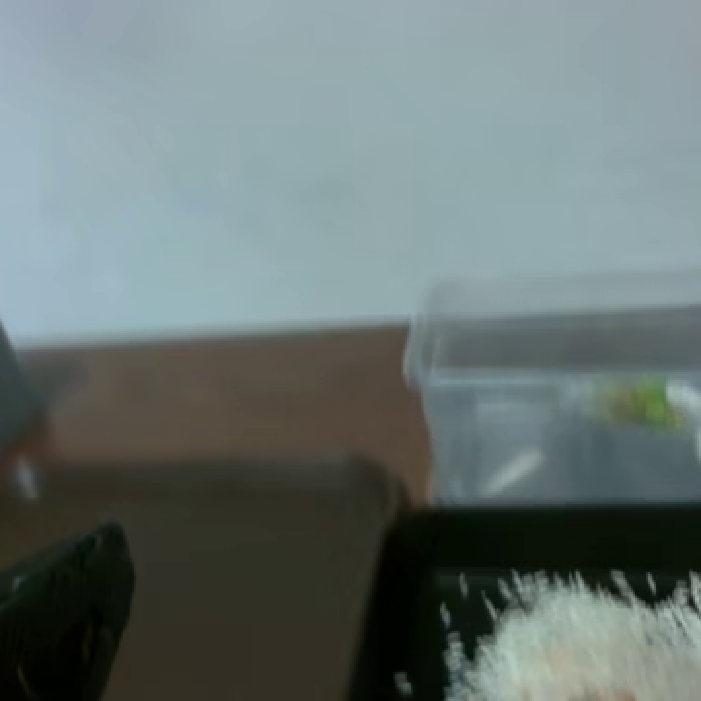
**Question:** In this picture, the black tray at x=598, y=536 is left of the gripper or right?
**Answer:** Right, I think.

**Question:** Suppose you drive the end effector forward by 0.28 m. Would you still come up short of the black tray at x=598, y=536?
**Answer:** No.

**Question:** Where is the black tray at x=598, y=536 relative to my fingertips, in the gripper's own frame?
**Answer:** Go 0.081 m right, 0.147 m down and 0.178 m forward.

